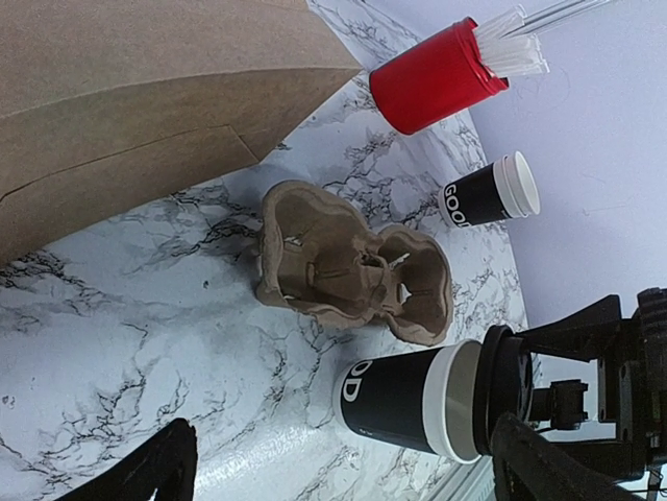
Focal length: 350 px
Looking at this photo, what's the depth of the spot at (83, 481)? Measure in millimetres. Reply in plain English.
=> Close to 130 mm.
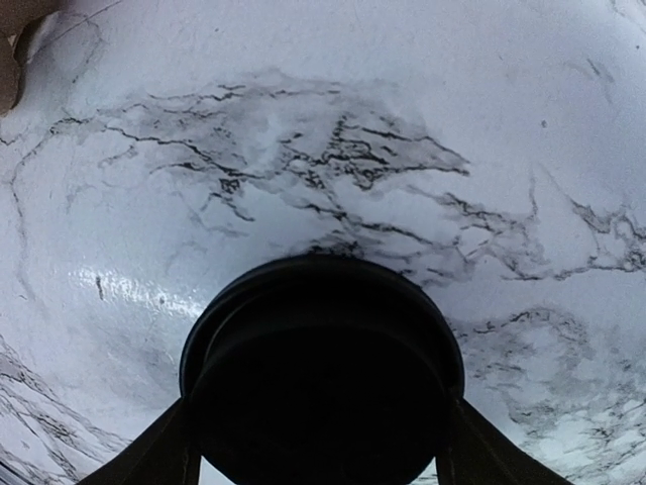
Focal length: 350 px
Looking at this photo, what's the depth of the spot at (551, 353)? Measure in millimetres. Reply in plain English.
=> Close to 98 mm.
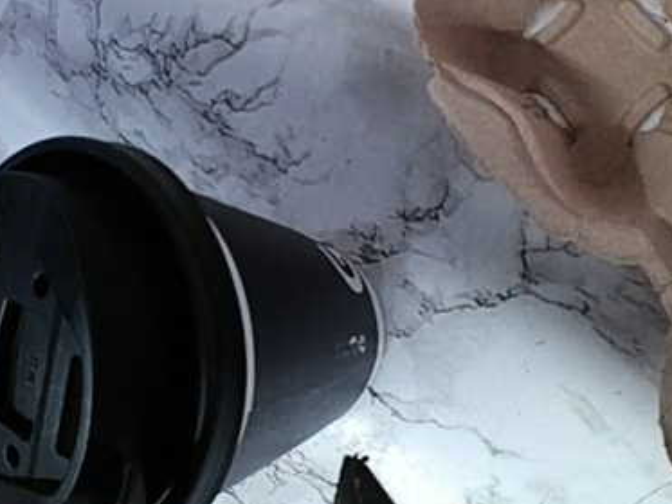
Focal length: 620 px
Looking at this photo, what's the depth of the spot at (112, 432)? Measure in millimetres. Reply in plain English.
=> Close to 92 mm.
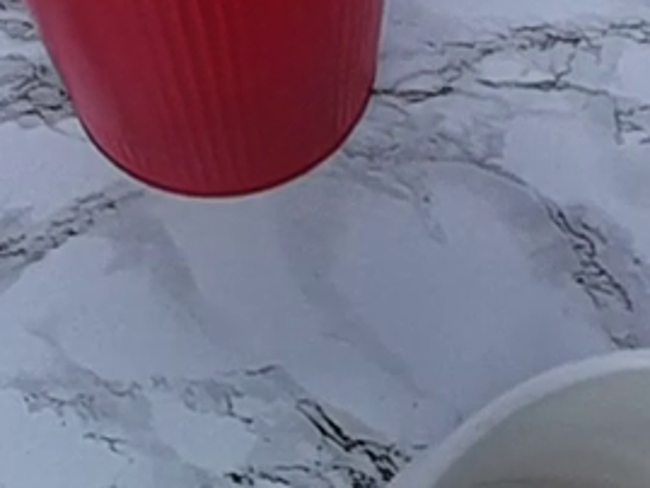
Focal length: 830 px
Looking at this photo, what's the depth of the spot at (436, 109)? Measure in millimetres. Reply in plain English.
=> Close to 281 mm.
